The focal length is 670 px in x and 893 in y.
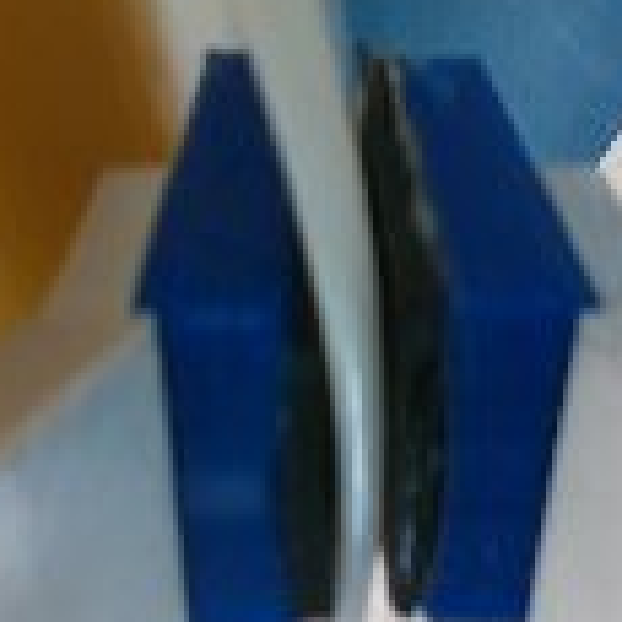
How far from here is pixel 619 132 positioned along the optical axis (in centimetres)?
43.0

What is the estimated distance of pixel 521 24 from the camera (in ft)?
1.37

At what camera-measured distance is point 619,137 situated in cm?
43.5

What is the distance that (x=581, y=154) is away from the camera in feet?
1.44

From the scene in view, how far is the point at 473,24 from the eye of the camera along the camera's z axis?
1.379ft

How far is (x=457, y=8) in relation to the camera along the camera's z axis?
41.8 cm

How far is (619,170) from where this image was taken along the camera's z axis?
43.9 cm

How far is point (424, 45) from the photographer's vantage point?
1.405 ft

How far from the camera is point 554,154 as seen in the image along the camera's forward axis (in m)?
0.44
